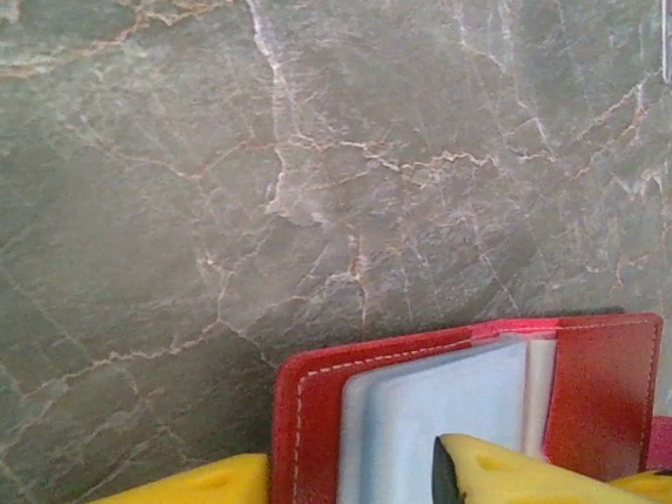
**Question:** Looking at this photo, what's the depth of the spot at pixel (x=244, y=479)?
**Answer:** 7.6 cm

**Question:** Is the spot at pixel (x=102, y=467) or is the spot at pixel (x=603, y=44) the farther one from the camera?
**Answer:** The spot at pixel (x=603, y=44)

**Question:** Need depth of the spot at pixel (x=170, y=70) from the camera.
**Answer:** 9.3 cm

